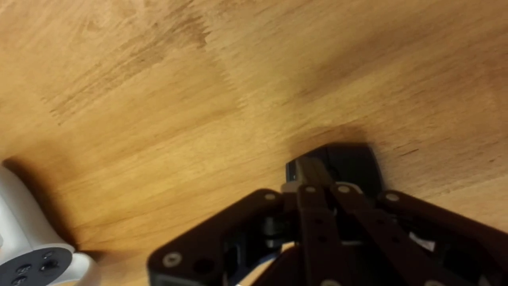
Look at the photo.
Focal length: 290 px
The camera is 177 mm above the table.
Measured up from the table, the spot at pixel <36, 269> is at 28 mm.
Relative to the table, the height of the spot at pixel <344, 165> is 18 mm.
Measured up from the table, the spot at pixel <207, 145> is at 0 mm.
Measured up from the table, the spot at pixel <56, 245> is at 19 mm.
